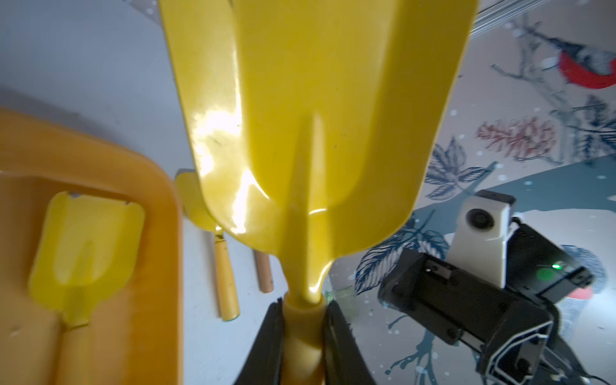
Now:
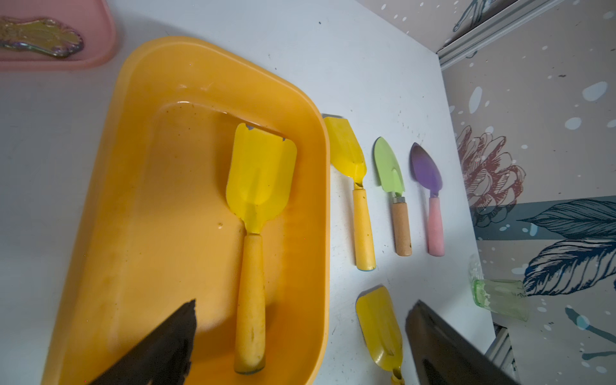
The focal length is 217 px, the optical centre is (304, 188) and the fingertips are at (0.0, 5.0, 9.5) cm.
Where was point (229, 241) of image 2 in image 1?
[36, 347]
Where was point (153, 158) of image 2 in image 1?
out of view
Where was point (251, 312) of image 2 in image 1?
out of view
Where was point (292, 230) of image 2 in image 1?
[140, 303]
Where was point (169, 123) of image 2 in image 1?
out of view
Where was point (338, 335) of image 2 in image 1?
out of view
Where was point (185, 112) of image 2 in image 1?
out of view
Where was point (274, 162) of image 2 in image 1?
[114, 230]
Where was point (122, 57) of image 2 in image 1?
out of view
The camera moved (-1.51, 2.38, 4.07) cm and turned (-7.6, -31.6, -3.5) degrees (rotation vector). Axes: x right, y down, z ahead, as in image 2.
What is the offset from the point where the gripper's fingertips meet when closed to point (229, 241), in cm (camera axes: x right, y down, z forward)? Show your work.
Same point in image 1: (36, 347)
Lens distortion: small, but non-square pixels can throw off triangulation
Depth by eye ≈ 20.7 cm
Right of the camera ≈ -7.2 cm
Down from the camera ≈ 4.8 cm
Offset = (right, down, depth) − fingertips = (-7.2, 4.8, 20.7) − (0.0, 5.0, 9.5) = (-7.2, -0.2, 11.2) cm
Between the fingers? no
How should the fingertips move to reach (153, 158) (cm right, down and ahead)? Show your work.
Same point in image 1: out of view, so can't triangulate
Depth by eye ≈ 18.1 cm
Right of the camera ≈ -12.6 cm
Down from the camera ≈ -2.3 cm
Offset = (right, down, depth) − fingertips = (-12.6, -2.3, 18.1) − (0.0, 5.0, 9.5) = (-12.6, -7.3, 8.6) cm
Between the fingers? no
